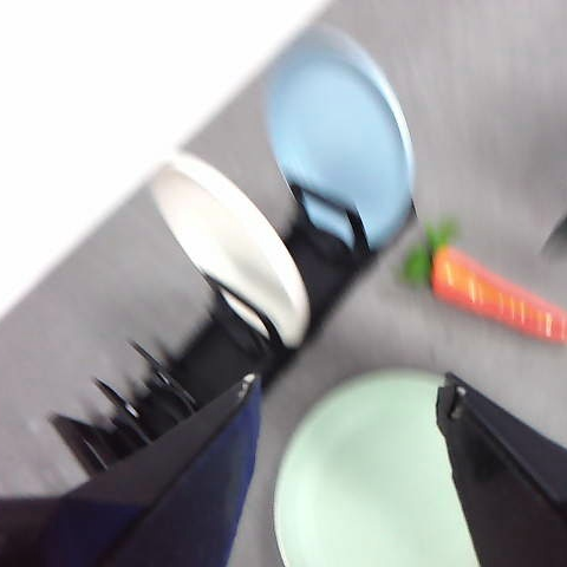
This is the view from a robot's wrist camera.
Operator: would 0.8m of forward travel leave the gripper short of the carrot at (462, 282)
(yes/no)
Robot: No.
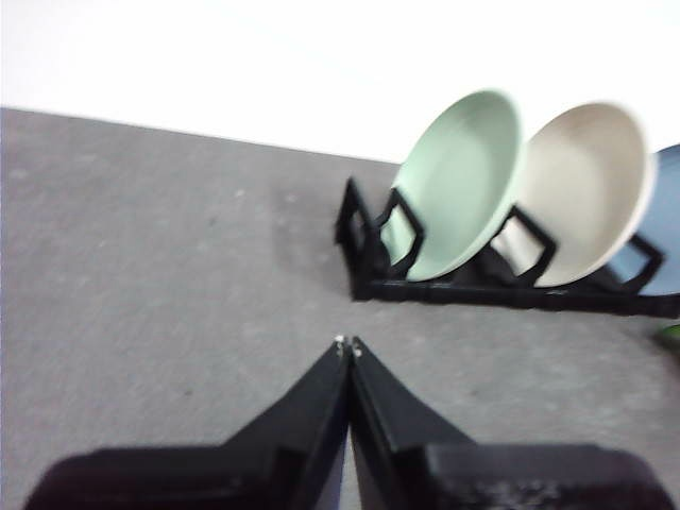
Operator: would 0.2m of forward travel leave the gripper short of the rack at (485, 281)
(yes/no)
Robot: Yes.
